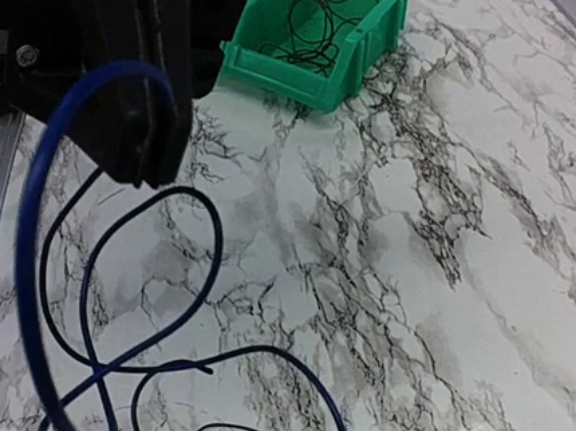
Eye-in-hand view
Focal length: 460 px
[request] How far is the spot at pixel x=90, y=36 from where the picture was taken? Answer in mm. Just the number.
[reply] 78
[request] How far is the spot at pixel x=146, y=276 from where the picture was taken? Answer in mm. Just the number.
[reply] 343
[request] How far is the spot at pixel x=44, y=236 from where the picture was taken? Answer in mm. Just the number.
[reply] 369
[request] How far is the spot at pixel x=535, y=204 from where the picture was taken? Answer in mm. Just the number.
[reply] 361
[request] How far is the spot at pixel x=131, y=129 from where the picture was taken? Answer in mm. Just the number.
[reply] 71
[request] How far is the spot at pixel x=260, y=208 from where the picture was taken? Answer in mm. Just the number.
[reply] 372
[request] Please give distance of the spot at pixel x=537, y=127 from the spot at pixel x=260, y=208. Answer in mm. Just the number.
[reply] 286
